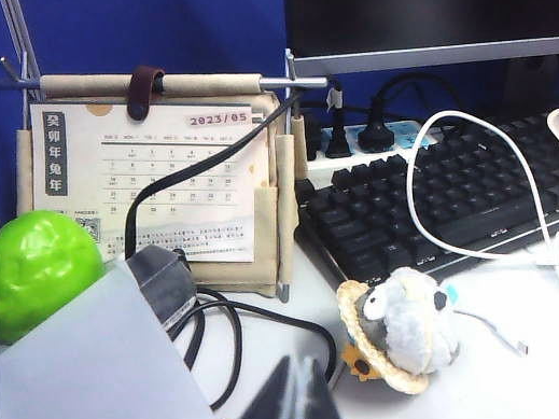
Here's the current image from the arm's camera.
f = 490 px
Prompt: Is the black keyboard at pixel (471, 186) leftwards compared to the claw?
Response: nope

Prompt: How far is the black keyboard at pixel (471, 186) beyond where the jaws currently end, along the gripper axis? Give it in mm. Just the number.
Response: 301

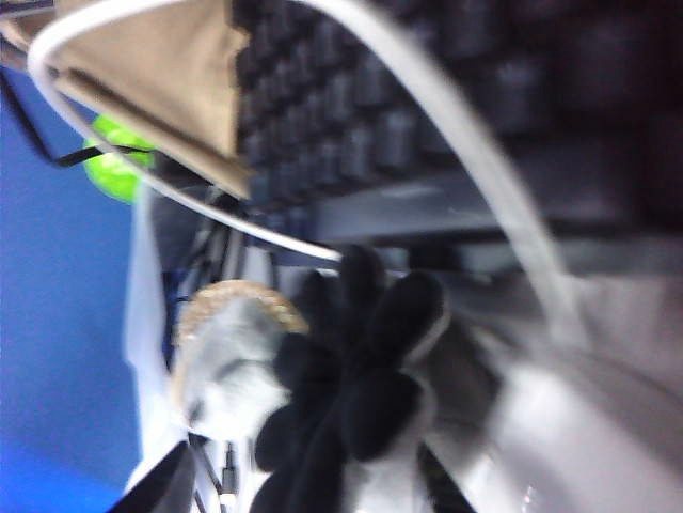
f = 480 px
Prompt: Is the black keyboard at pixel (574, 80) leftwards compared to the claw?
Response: nope

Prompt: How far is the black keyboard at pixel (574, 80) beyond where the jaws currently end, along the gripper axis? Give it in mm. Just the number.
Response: 25

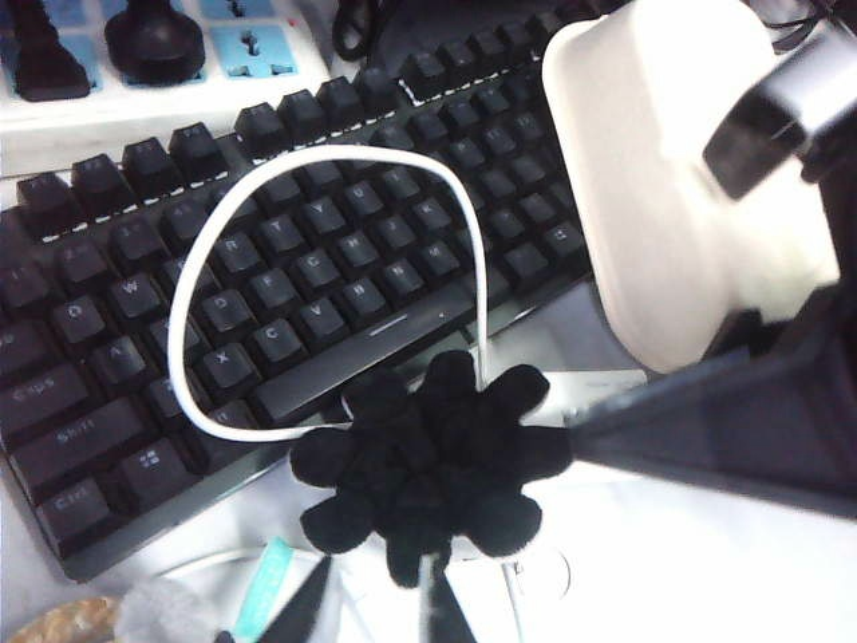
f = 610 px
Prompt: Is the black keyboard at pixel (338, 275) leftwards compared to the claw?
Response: yep

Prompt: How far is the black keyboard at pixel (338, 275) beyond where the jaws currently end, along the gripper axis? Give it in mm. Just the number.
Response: 152

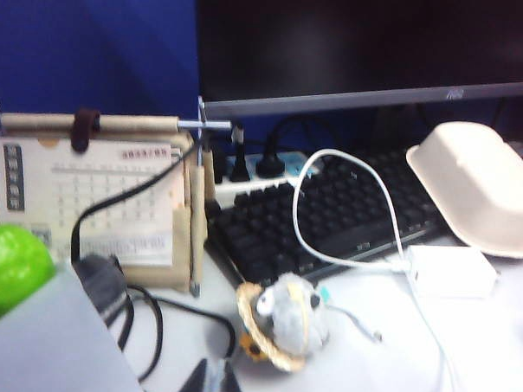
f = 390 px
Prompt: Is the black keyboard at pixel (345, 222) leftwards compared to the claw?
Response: nope

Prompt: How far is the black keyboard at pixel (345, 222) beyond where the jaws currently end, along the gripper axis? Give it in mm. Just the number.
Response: 292

